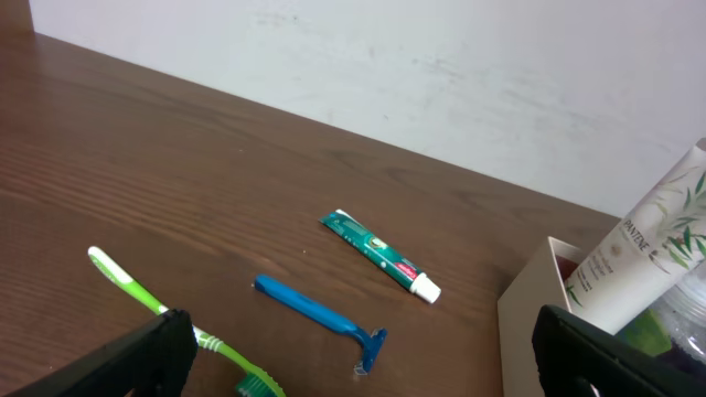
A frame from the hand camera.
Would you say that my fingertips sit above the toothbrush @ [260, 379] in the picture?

Yes.

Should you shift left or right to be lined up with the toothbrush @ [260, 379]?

Left for the toothbrush @ [260, 379].

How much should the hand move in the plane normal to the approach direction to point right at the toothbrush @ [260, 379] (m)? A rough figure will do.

The sideways and vertical offset from the gripper's axis to the toothbrush @ [260, 379] is 0.06 m to the left and 0.13 m down.

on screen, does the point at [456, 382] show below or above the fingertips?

In the photo, the point at [456, 382] is below the fingertips.

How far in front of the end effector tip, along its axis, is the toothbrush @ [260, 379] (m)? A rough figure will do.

0.08 m more.

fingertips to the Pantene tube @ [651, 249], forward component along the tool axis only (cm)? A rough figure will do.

It's 13 cm.

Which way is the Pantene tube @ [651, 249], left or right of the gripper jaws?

Right, no doubt.

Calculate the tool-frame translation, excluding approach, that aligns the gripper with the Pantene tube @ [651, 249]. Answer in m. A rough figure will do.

Go 0.20 m to the right and 0.06 m down.

